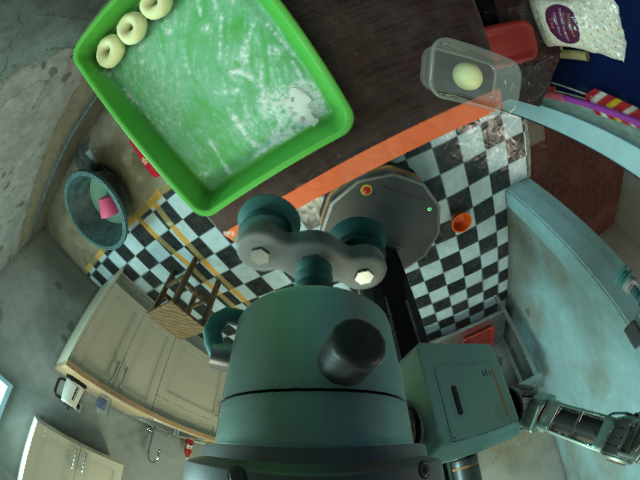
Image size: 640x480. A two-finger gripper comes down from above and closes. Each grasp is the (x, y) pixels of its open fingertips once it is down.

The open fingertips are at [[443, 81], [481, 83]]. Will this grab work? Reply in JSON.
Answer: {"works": true}

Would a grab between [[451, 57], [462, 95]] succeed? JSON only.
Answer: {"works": true}

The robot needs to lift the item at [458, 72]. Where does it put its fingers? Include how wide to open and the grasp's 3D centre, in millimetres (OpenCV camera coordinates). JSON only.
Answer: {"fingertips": [[462, 56], [462, 95]], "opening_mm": 65, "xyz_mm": [220, -253, 296]}

